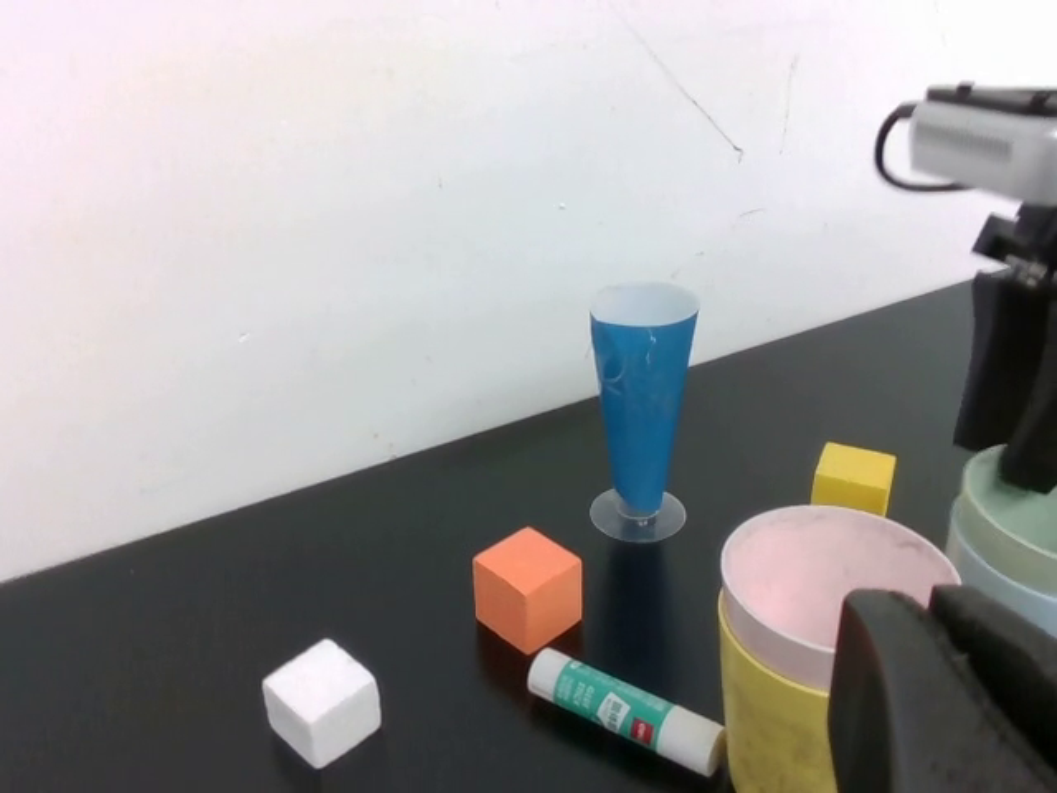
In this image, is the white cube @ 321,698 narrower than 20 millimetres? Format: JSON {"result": false}
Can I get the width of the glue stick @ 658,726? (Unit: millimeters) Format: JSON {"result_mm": 18}
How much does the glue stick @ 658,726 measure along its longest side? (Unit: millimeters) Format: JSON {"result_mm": 86}
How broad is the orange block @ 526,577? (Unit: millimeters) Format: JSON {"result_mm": 56}
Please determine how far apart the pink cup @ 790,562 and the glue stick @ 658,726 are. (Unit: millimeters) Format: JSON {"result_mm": 85}
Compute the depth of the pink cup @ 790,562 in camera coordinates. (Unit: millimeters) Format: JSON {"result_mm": 369}
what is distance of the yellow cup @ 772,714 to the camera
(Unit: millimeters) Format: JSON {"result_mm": 330}
